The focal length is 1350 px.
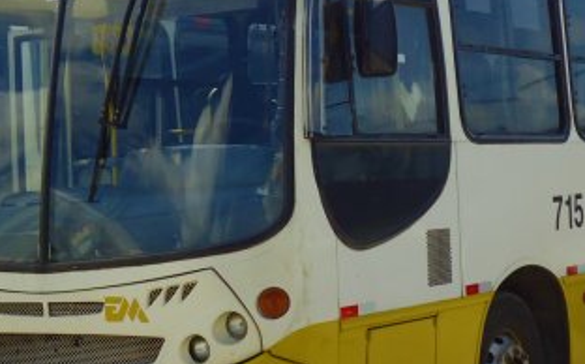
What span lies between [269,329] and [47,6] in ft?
6.29

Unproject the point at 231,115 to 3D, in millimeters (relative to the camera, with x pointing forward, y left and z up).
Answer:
(5970, 268, 294)

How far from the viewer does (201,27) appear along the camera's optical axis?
6.05m

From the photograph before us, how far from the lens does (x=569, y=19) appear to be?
8.43 m

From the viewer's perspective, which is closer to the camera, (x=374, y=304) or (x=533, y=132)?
(x=374, y=304)

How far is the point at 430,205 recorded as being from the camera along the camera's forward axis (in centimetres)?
682

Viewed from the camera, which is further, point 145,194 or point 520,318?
point 520,318

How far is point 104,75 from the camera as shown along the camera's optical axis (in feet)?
20.3

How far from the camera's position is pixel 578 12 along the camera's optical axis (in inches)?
337

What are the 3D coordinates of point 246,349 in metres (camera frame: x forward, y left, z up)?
(5.83, 0.20, -0.72)

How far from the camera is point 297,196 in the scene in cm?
587

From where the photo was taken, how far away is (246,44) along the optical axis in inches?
237

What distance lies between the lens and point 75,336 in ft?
20.1

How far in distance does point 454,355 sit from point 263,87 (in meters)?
1.87

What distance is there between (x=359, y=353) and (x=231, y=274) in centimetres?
75

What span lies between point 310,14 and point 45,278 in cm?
168

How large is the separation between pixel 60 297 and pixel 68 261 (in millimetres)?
163

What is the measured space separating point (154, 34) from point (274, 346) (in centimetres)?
150

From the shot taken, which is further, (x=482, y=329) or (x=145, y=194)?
(x=482, y=329)

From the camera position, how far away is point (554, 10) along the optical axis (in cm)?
828

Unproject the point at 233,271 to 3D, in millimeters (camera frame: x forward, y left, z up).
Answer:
(5826, 253, -383)
